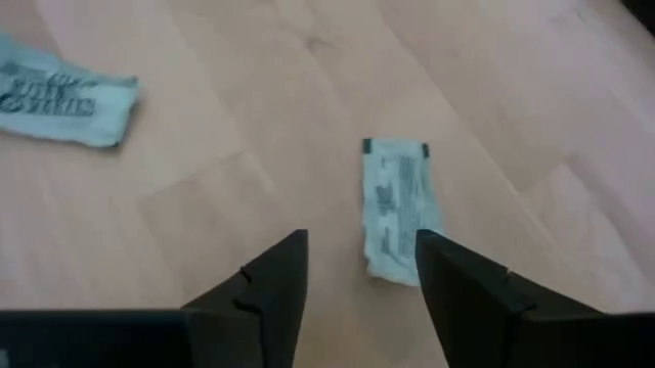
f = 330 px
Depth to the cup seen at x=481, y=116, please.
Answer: Cup not found
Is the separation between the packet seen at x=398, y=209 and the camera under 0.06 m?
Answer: Nope
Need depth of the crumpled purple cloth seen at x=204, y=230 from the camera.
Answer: Not in this picture
